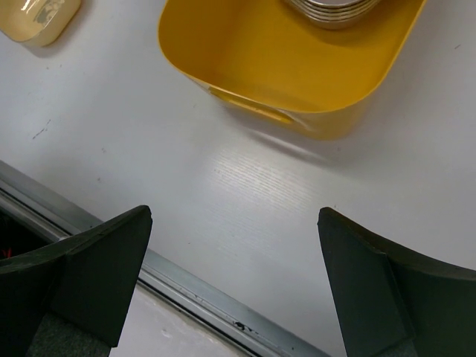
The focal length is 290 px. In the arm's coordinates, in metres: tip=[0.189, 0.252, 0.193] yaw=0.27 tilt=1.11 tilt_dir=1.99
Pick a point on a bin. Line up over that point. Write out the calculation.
Bin: pixel (282, 53)
Spot straight below the gripper: (289, 228)
Offset right in the picture: about -0.001 m
Offset up in the picture: about 0.208 m
Picture right, in the arm's axes = (cos(yaw), sin(yaw)) = (cos(0.27), sin(0.27)) = (0.964, 0.267)
Picture up, in the arm's axes = (-sin(yaw), cos(yaw)) = (-0.267, 0.964)
Move = offset right * picture right + offset up * picture up = -0.001 * (0.964, 0.267) + 0.208 * (-0.267, 0.964) = (-0.057, 0.200) m
New position = tip + move = (0.189, 0.252) + (-0.057, 0.200) = (0.132, 0.452) m
Length of the move = sqrt((-0.057)^2 + 0.200^2) = 0.208 m
Already lined up (within 0.02 m)? 0.208 >= 0.02, so no
